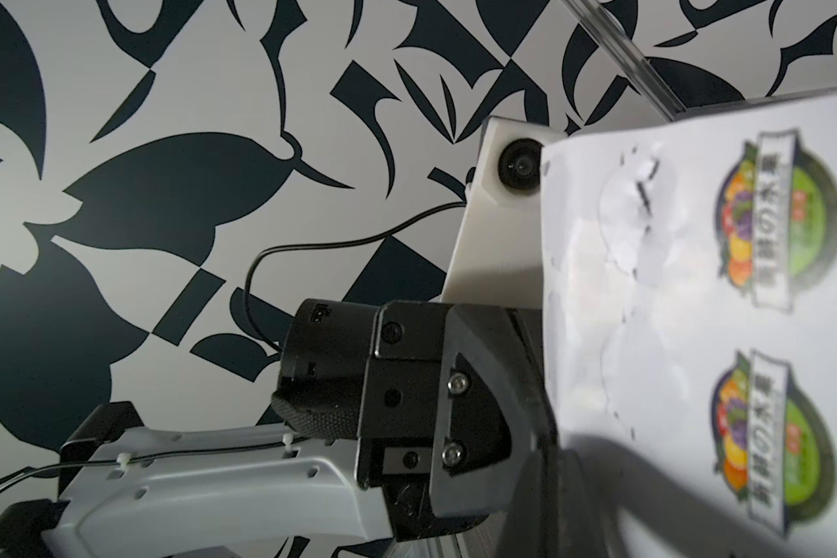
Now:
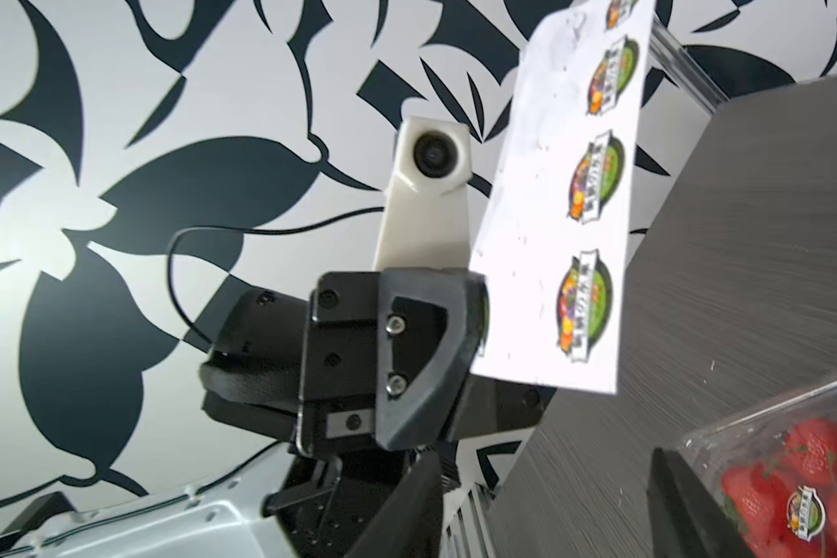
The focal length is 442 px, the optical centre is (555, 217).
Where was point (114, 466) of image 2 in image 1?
hidden
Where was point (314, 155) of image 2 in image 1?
[287, 153]
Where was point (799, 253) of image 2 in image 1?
hidden
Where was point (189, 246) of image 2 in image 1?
[160, 241]
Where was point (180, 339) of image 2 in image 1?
[149, 332]
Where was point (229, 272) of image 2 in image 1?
[200, 267]
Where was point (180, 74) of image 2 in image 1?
[148, 69]
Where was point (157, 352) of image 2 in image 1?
[126, 345]
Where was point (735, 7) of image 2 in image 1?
[693, 28]
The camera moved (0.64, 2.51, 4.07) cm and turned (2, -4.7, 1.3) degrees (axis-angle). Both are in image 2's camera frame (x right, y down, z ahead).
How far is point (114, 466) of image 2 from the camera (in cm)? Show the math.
Match in image 1: hidden, so can't triangulate
Depth: about 54.1 cm
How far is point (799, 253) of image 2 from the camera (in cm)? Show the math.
Match in image 1: hidden, so can't triangulate
Depth: about 45.0 cm
